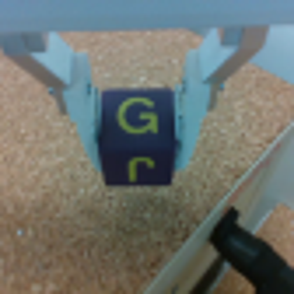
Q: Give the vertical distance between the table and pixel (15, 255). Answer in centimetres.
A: 0.0 cm
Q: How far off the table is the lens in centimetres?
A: 21.2 cm
